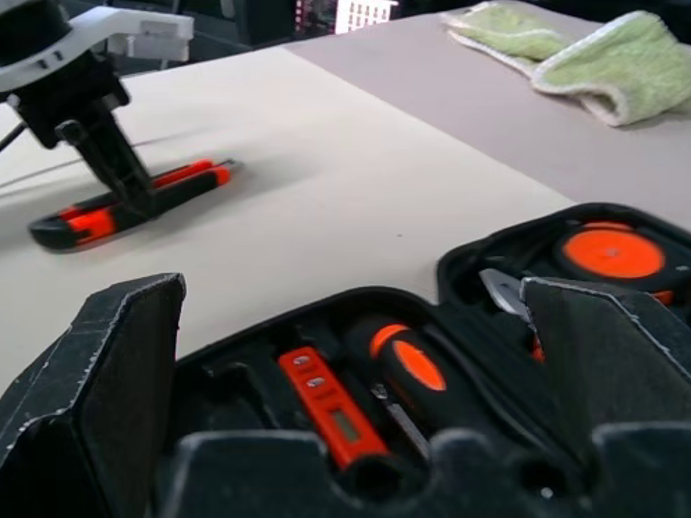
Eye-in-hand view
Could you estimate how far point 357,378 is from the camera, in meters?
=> Roughly 0.235 meters from the viewpoint.
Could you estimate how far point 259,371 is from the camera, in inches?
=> Somewhere near 9.0 inches.
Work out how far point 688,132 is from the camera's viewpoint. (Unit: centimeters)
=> The depth is 45.2 centimeters.
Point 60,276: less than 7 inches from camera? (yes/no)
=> no
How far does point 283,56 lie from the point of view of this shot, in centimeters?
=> Roughly 65.1 centimeters.
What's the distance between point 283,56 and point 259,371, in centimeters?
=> ~51.1 centimeters
